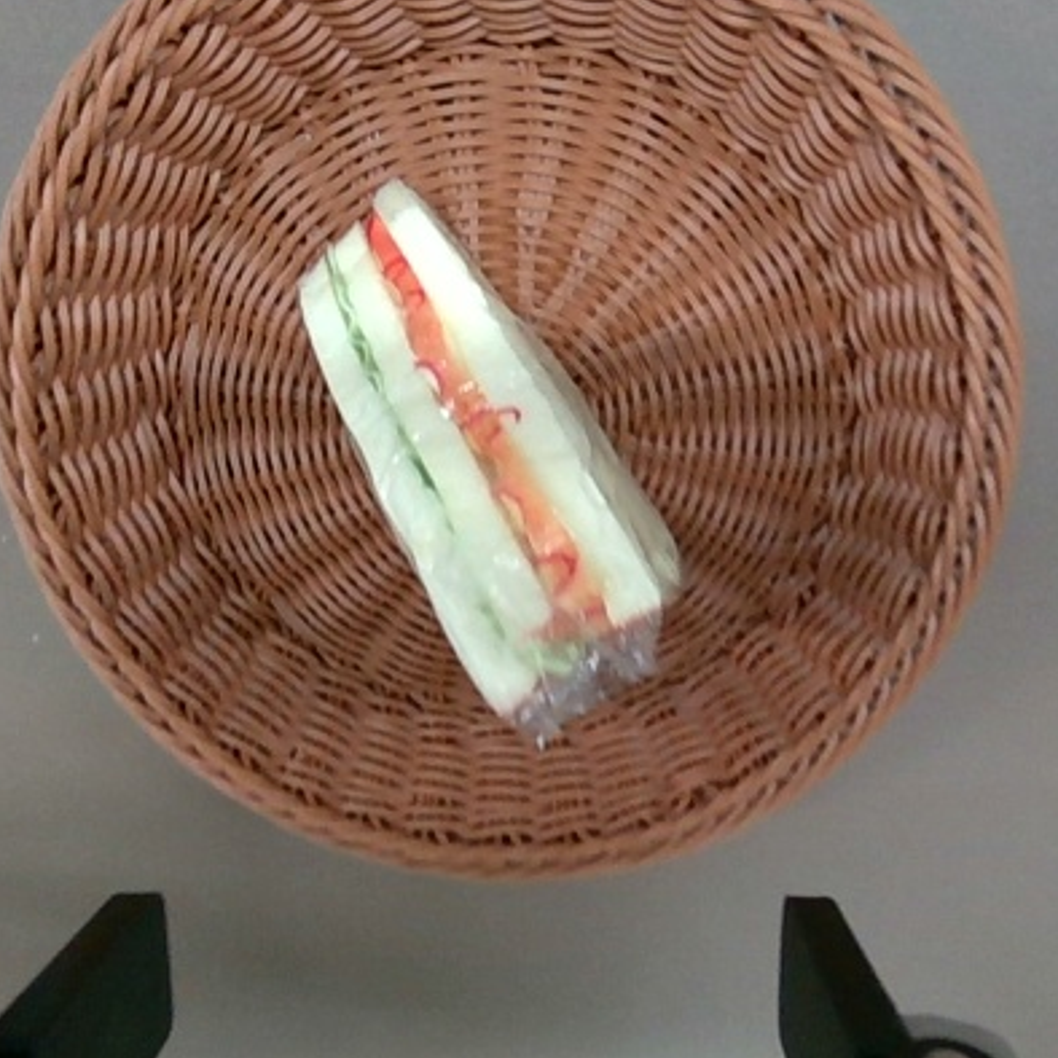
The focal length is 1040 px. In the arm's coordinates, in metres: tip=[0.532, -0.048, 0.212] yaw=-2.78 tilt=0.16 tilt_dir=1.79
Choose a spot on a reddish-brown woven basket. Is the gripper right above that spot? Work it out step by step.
Reddish-brown woven basket: at (688, 149)
Spot straight below the gripper: (513, 697)
Offset right in the picture ≈ 0.048 m
Offset up in the picture ≈ 0.123 m
Picture right, in the arm's axes = (cos(yaw), sin(yaw)) = (cos(-2.78), sin(-2.78)) = (-0.935, -0.354)
Picture up, in the arm's axes = (-sin(yaw), cos(yaw)) = (0.354, -0.935)
Move = offset right * picture right + offset up * picture up = 0.048 * (-0.935, -0.354) + 0.123 * (0.354, -0.935) = (-0.001, -0.132) m
Goal = tip + move = (0.532, -0.048) + (-0.001, -0.132) = (0.531, -0.180) m
Length of the move = sqrt((-0.001)^2 + (-0.132)^2) = 0.132 m
Lined up (within 0.02 m)? 0.132 >= 0.02, so no
